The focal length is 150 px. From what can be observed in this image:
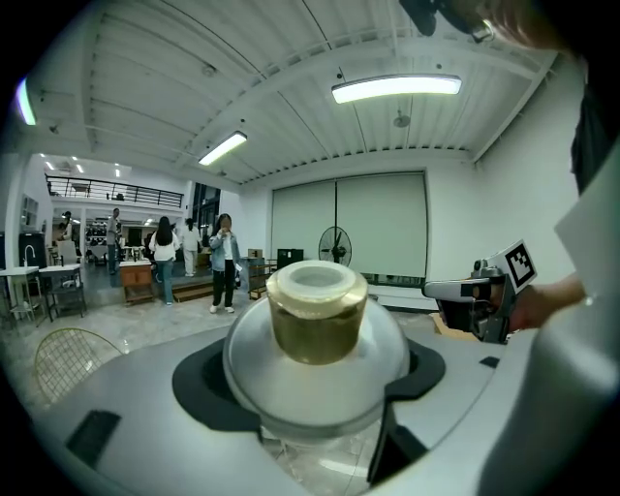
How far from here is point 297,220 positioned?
345.3 centimetres

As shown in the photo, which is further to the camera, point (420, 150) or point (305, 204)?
point (305, 204)

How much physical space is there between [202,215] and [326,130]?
20.234 ft

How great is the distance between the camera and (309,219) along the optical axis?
3.31 m

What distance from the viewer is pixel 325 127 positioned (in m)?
1.82

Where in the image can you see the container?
(317, 325)

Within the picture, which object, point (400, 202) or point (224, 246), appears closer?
point (224, 246)

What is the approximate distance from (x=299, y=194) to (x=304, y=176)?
0.48 meters

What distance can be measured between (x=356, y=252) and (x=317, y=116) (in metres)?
2.40

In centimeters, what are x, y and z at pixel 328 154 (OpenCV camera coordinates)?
(33.1, -185.2, 256.7)

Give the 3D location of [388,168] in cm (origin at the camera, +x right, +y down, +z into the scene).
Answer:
(140.7, -148.3, 230.2)

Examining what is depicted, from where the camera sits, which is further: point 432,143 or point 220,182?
point 220,182

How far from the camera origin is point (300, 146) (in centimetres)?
233.6

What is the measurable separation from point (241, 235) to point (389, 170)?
404.8 centimetres

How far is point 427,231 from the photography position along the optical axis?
223.3 cm

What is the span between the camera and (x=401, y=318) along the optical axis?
2.02 metres

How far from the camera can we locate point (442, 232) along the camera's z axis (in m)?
1.99

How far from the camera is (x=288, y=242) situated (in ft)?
11.77
